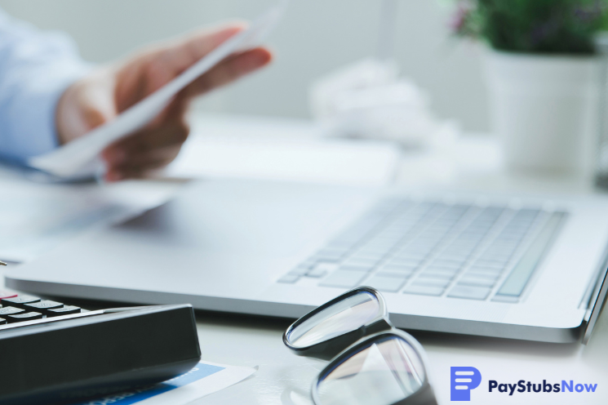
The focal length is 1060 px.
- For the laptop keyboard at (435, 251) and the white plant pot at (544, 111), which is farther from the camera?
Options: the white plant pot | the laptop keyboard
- the white plant pot
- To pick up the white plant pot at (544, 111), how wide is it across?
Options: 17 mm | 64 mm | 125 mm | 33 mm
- 125 mm
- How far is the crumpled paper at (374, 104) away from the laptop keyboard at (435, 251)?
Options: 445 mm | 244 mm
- 445 mm
